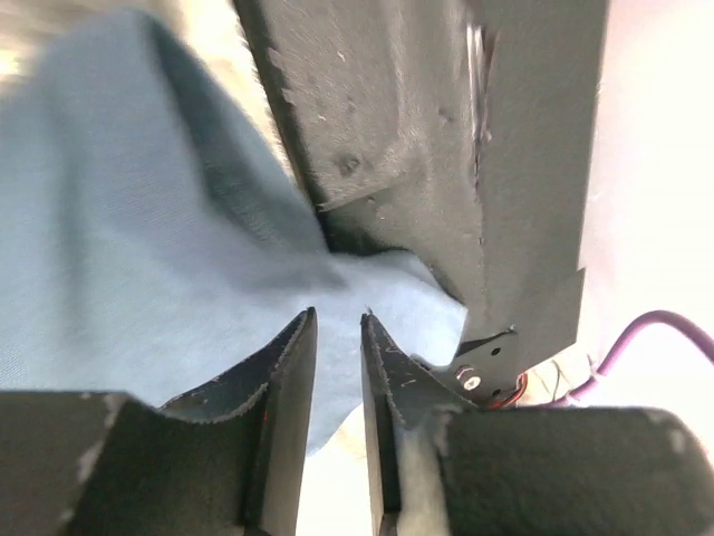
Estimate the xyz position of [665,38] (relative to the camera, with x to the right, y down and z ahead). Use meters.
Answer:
(0.122, -0.091, 0.170)

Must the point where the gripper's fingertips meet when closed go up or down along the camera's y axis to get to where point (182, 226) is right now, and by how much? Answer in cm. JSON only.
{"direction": "up", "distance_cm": 3.1}

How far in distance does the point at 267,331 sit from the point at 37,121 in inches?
3.55

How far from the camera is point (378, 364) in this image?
9.6 centimetres

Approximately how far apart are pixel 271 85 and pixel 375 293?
0.078m

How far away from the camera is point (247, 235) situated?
0.450 feet

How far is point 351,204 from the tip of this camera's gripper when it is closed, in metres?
0.045

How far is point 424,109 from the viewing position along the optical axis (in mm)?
151

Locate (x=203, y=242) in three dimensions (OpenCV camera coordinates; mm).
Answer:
(-46, -8, 132)

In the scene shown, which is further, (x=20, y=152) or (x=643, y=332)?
(x=643, y=332)

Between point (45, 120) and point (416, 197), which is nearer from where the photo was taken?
point (45, 120)

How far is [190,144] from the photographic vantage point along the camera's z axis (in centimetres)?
12.2

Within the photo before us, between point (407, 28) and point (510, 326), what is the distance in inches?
6.50

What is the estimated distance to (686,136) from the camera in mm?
206

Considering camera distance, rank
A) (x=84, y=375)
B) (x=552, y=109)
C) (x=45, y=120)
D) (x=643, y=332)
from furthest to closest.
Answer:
1. (x=643, y=332)
2. (x=552, y=109)
3. (x=84, y=375)
4. (x=45, y=120)

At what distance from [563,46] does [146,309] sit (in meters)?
0.170

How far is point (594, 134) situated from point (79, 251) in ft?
0.650

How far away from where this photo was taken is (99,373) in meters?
0.143

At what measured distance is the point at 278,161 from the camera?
14.4 centimetres

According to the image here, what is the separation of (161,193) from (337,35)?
70mm

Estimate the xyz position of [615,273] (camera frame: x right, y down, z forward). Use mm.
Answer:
(149, 1, 248)

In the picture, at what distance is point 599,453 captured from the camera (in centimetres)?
3.1

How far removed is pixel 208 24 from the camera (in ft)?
0.387

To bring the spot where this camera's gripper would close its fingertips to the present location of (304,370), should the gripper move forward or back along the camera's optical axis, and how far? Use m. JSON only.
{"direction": "back", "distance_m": 0.055}

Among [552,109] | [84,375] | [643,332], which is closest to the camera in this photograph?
[84,375]

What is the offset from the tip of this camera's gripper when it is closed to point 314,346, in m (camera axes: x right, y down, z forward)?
(-0.004, 0.001, -0.040)

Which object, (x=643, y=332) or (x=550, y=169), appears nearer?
(x=550, y=169)
